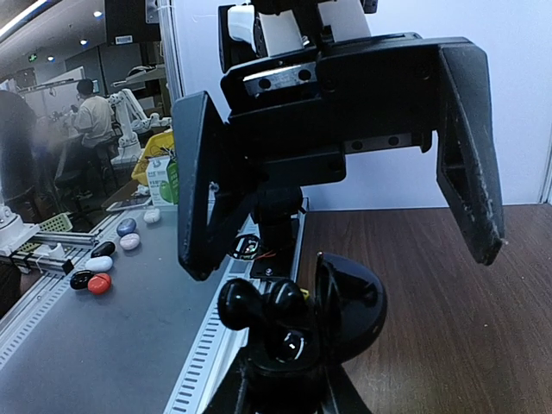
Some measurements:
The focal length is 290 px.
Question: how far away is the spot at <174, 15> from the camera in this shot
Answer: 57.2 centimetres.

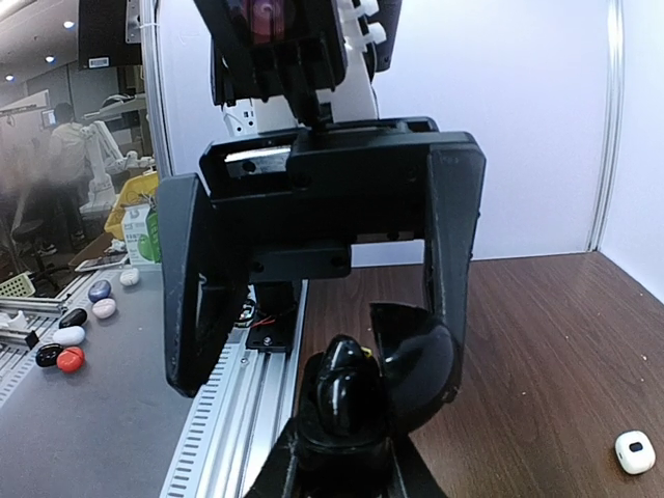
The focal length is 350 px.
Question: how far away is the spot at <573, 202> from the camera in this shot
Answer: 71.4 centimetres.

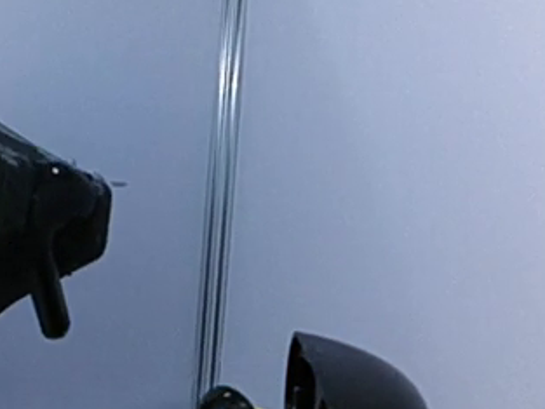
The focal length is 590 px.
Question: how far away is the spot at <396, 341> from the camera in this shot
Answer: 70.9 centimetres.

